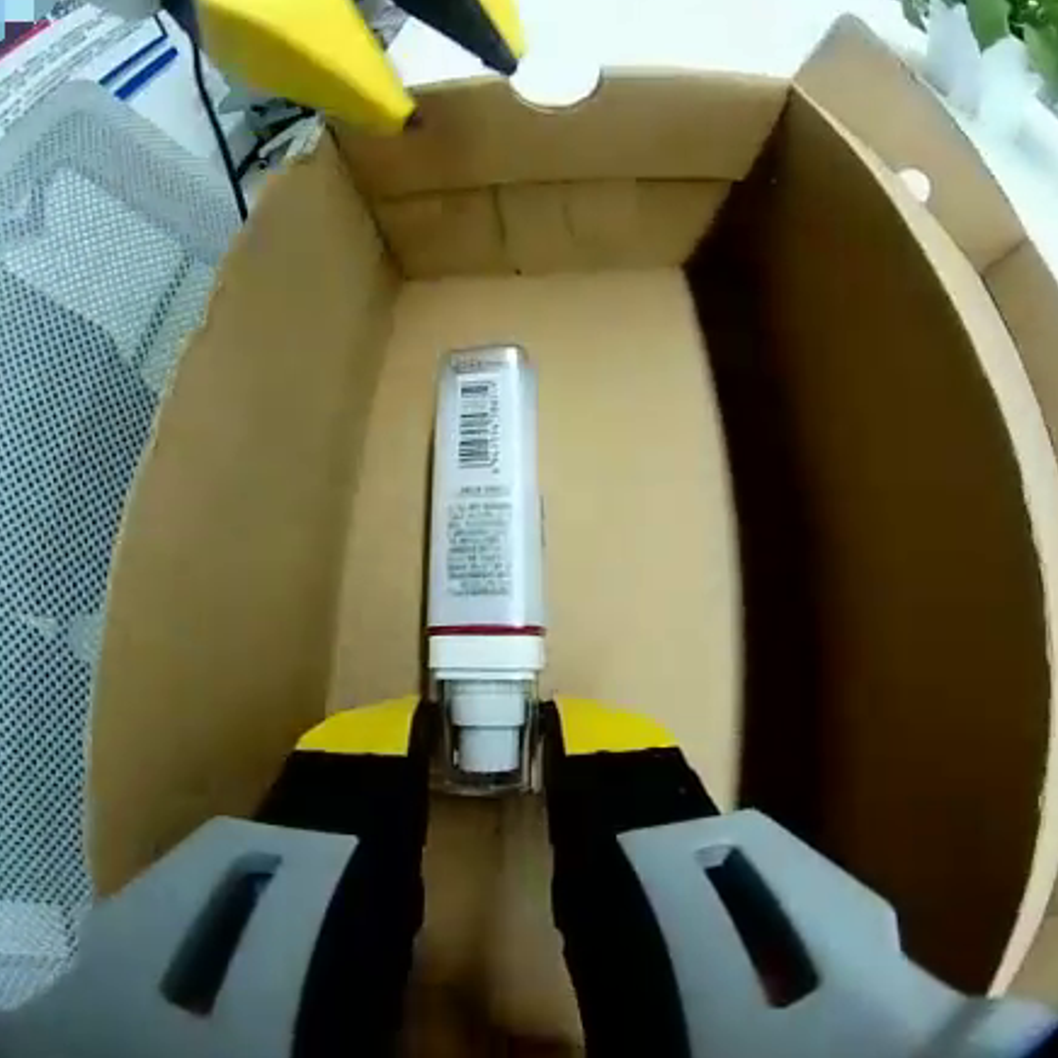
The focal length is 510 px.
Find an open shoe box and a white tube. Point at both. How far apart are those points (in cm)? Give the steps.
Open shoe box: pixel (251, 462), depth ≈ 11.7 cm
White tube: pixel (484, 539), depth ≈ 12.7 cm
Offset across the image ≈ 6.0 cm
Depth offset = 12.7 − 11.7 = 1.0 cm
Total distance = √(offset across the image² + depth offset²) = √(6.0² + 1.0²) = 6.1 cm
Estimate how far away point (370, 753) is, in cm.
8.1
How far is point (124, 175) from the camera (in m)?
0.180
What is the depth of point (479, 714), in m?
0.110
